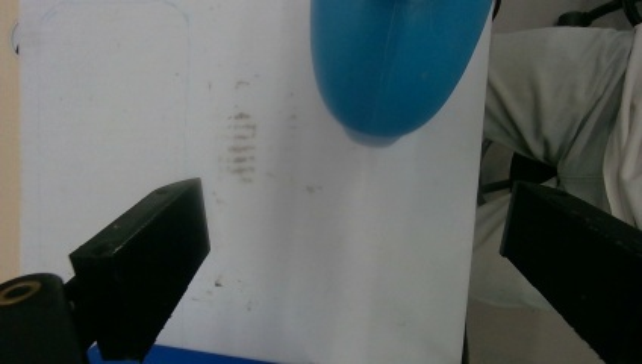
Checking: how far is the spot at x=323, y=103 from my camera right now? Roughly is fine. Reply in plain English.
Around 33 centimeters.
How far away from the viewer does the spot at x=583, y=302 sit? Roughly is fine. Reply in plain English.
Looks like 7 centimeters.
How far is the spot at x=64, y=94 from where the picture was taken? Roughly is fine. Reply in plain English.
It's about 36 centimeters away.
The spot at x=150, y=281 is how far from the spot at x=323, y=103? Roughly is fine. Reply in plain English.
28 centimeters
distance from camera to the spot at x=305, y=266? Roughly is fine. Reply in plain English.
Around 34 centimeters.
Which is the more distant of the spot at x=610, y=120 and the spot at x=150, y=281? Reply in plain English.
The spot at x=610, y=120 is the farther one.
